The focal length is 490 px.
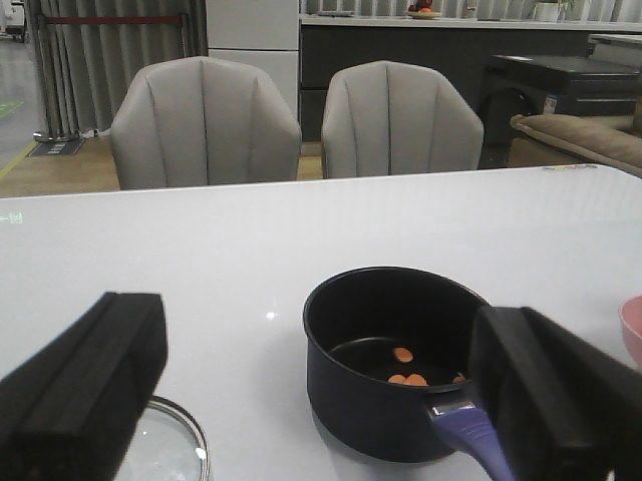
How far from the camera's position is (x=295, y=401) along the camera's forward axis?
1.453 ft

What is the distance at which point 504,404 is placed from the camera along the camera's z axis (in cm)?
9.1

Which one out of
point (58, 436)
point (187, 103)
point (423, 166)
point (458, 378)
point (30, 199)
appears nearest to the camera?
point (58, 436)

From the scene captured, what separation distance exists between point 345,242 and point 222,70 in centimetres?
82.0

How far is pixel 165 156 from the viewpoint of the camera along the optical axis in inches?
51.62

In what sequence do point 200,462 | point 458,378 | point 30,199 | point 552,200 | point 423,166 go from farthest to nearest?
point 423,166, point 552,200, point 30,199, point 458,378, point 200,462

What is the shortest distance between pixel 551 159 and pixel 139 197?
1.43 m

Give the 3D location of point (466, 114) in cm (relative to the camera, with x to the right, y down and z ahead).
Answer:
(40.7, -29.1, 138.6)

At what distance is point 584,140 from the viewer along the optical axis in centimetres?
163.7

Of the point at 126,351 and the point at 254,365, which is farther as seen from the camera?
the point at 254,365

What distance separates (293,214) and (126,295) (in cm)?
71.6

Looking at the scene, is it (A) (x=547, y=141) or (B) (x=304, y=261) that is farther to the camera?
(A) (x=547, y=141)

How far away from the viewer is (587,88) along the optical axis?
75.37 inches

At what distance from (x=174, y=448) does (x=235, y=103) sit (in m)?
1.07

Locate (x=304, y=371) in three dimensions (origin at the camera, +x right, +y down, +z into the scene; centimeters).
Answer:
(-1.7, 14.8, 47.6)

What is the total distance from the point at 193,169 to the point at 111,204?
1.787 feet

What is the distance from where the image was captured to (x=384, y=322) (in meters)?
0.51

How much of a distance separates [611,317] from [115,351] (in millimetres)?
632

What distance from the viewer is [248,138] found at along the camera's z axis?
1351mm

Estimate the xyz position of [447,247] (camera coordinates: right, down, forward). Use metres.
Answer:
(0.188, 0.043, 0.733)

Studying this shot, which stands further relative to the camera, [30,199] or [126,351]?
[30,199]

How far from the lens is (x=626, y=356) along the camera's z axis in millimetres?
520

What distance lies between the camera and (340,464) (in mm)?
387
